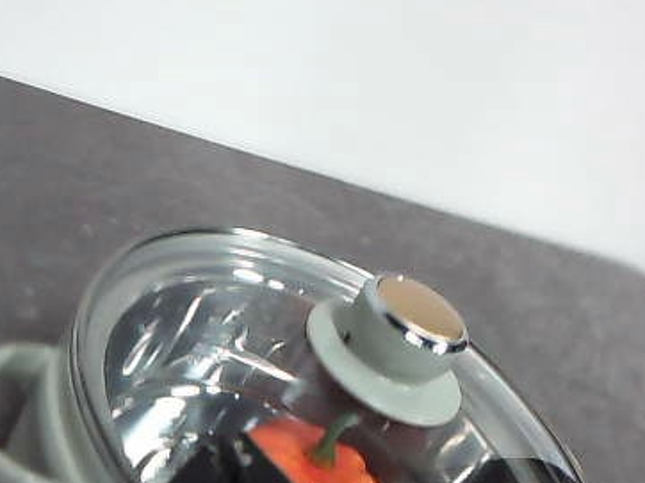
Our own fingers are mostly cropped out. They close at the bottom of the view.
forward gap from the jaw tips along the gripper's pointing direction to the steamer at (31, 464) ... 134mm
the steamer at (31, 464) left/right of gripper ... left
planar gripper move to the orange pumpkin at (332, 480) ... right 45mm; down 127mm
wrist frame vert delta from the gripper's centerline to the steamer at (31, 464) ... down 85mm
